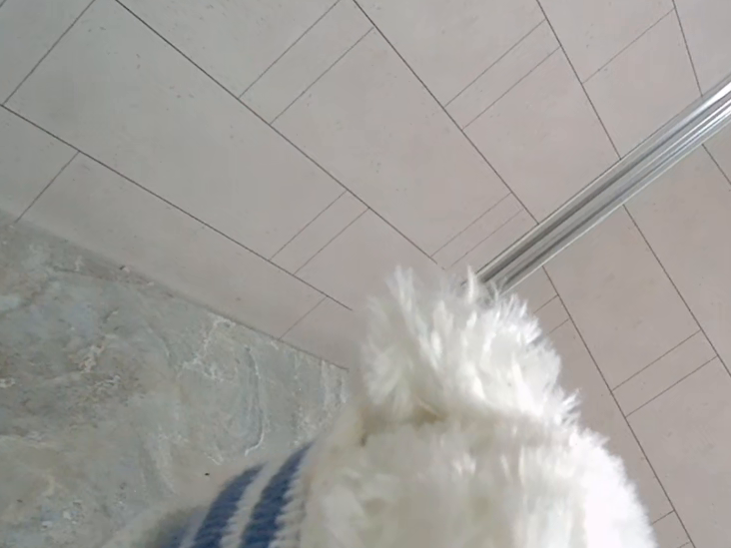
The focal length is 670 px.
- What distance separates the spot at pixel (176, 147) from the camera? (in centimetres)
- It's roughly 68.8 centimetres from the lens.
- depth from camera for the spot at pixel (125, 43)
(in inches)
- 24.3 inches from the camera.
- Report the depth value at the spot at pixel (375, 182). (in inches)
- 30.6 inches, roughly.
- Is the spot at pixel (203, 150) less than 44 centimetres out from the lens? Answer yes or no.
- No
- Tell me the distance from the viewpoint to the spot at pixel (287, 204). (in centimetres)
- It's about 76.4 centimetres away.
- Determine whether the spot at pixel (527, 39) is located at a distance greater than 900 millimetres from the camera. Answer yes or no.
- No
